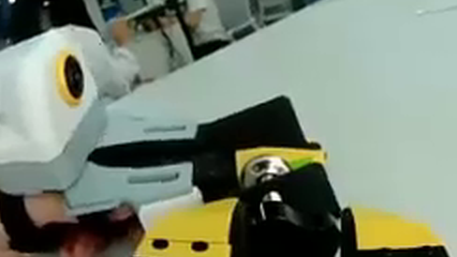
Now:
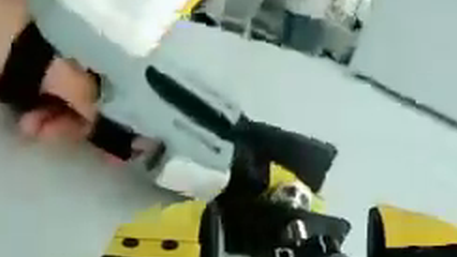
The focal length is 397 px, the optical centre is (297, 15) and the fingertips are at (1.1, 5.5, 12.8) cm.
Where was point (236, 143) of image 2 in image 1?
[204, 157]
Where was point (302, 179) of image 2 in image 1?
[274, 144]
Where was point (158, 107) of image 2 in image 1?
[111, 178]
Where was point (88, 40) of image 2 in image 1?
[26, 172]
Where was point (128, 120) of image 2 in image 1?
[97, 205]
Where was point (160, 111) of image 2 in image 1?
[114, 180]
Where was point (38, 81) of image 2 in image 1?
[32, 223]
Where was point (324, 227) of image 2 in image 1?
[297, 183]
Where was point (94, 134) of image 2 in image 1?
[96, 230]
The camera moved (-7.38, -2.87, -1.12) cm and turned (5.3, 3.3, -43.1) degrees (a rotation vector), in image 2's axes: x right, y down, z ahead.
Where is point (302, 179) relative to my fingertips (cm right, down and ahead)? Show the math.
Match in image 1: (274, 144)
Lens distortion: large, but it has little effect on this depth
With the camera's turn undone = (274, 144) rotated by (-5.3, -3.3, 43.1) degrees = (153, 122)
Disparity in x = 153 − 302 = -149 px
Pixels from centre = 153 − 297 = -144 px
Depth = (focal length × move right − pixels from centre × move ahead) / disparity = (397 × (-7.38) − (-144) × (-1.12)) / (-149) = (-2929.86 − 161.28) / (-149) = -3091.14 / (-149) = 20.7 cm
Right of the camera ≈ 0.2 cm
Down from the camera ≈ 9.1 cm
From the fingertips = (right, down, depth) − fingertips = (0.2, 9.1, 20.7) − (1.1, 5.5, 12.8) = (-0.9, 3.6, 7.9) cm
Between the fingers? no
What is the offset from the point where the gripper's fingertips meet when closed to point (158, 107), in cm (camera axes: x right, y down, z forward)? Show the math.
Match in image 1: (111, 178)
Lens distortion: too large to triangulate
Depth ≈ 16.8 cm
Right of the camera ≈ -6.3 cm
Down from the camera ≈ 4.2 cm
From the fingertips = (right, down, depth) − fingertips = (-6.3, 4.2, 16.8) − (1.1, 5.5, 12.8) = (-7.4, -1.3, 4.0) cm
Between the fingers? no
